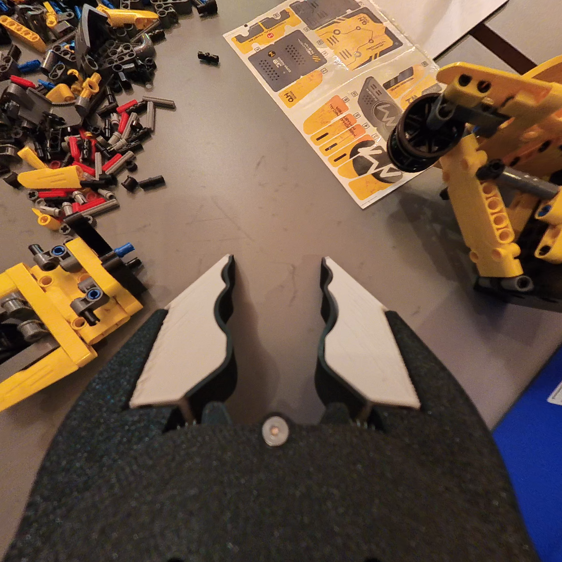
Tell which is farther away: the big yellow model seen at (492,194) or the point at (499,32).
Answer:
the point at (499,32)
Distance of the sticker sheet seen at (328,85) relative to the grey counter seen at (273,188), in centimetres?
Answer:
approximately 10.0 centimetres
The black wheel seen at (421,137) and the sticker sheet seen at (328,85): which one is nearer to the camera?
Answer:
the black wheel
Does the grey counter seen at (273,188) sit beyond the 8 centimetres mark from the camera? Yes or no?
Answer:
yes
